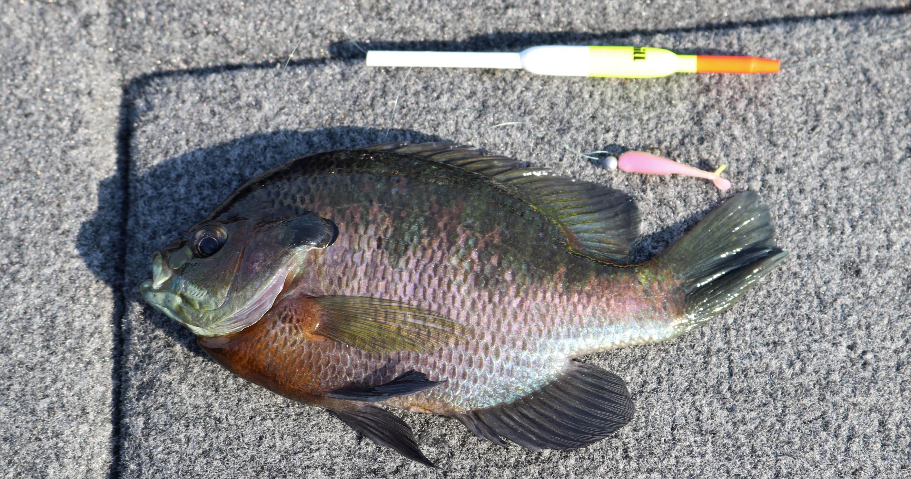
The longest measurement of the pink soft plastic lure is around 4.0 centimetres.
